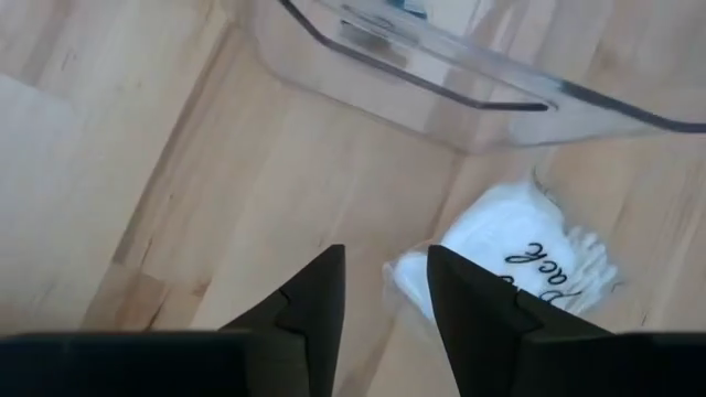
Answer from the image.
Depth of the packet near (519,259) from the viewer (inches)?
6.4 inches
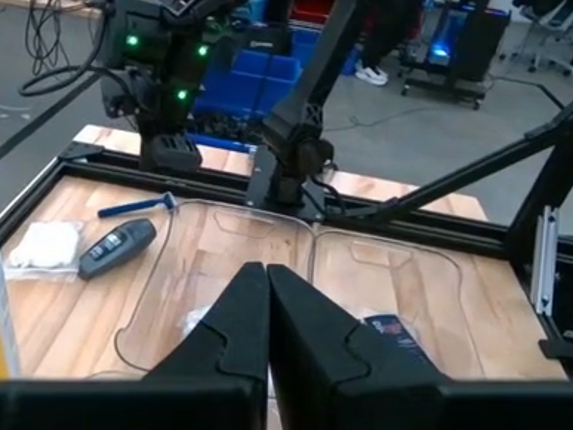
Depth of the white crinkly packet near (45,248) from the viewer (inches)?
23.3 inches
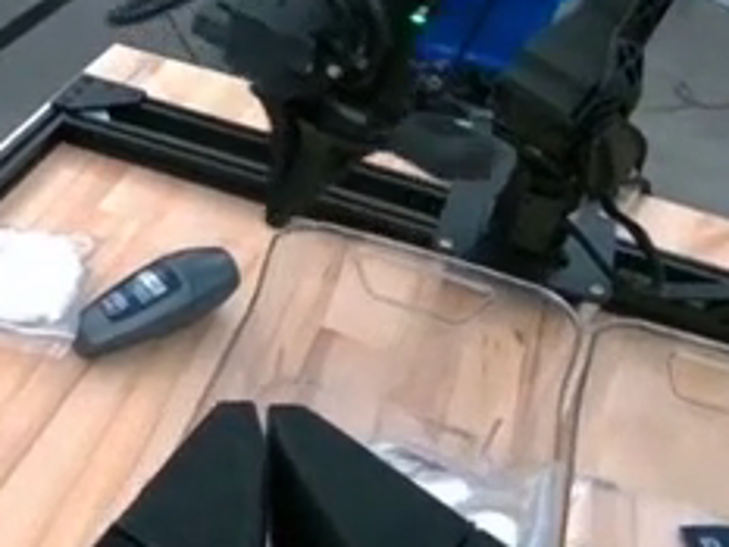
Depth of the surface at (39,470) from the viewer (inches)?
20.5 inches
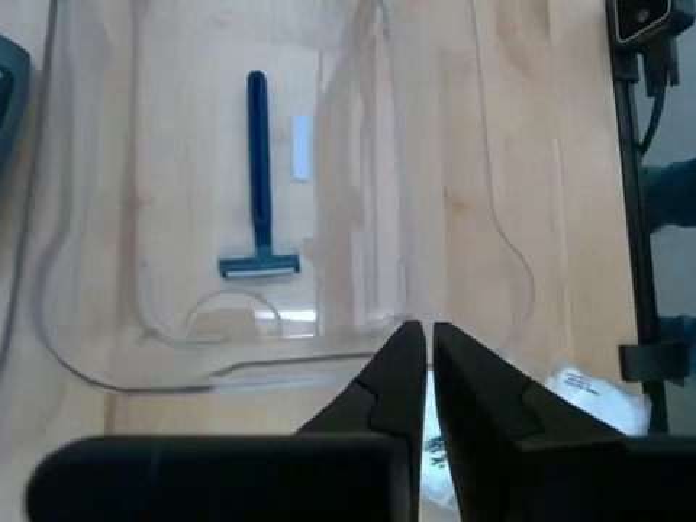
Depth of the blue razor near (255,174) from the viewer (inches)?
10.3 inches
